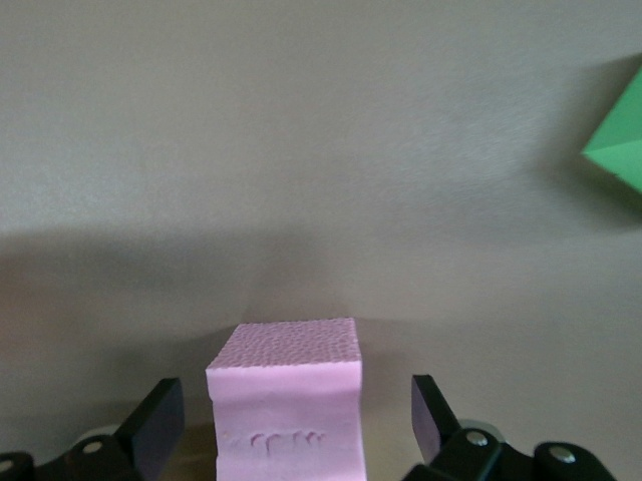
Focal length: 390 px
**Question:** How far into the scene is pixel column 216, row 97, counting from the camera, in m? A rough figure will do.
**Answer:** 0.19 meters.

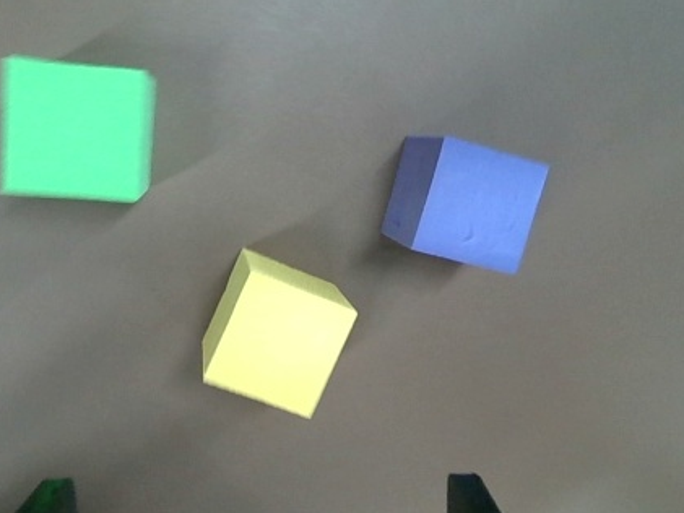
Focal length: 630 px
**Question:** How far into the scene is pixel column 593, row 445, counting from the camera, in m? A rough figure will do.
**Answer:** 0.45 meters.

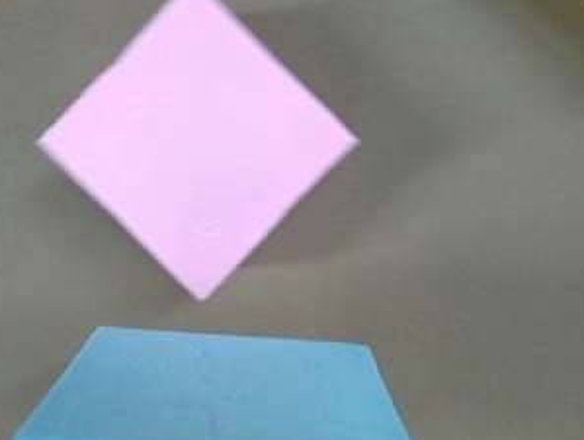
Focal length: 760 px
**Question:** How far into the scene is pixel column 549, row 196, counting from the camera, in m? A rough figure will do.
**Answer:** 0.25 meters.

